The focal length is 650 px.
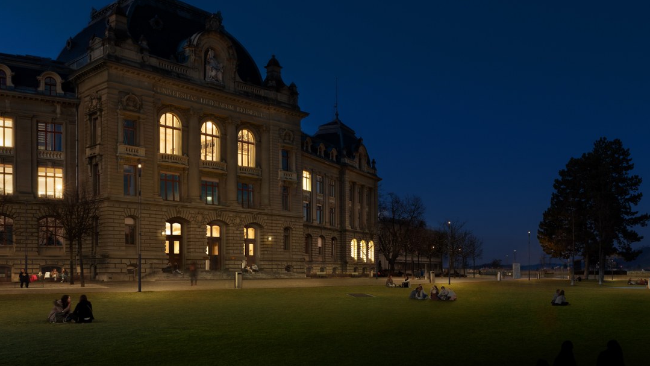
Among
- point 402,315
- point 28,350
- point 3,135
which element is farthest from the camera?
point 3,135

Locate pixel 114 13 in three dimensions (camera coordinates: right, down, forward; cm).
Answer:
(-2048, -1645, 6351)

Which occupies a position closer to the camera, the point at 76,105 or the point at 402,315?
the point at 402,315

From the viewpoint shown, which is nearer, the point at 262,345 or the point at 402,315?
the point at 262,345

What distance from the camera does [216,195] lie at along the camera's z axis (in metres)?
72.5

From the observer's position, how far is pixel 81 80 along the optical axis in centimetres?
6550

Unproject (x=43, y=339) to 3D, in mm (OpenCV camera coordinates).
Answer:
(-8414, 4689, 19556)

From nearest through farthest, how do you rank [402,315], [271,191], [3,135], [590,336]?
[590,336] < [402,315] < [3,135] < [271,191]

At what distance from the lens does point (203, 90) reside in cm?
6966

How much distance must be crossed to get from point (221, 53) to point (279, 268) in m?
25.6

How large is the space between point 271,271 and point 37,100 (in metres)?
30.2

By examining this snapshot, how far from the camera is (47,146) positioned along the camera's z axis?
64.4m

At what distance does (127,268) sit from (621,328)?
4886cm

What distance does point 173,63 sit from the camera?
6763 centimetres

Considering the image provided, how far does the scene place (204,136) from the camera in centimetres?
7126

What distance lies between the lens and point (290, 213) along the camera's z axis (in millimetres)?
79326

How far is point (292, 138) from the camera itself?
80126mm

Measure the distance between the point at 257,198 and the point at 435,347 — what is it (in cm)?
5995

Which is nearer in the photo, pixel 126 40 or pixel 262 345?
pixel 262 345

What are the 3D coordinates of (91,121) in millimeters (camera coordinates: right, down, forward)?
(-22988, -6041, 64305)

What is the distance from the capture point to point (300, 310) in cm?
3065

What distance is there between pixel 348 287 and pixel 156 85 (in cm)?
2904

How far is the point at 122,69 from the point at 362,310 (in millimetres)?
41419
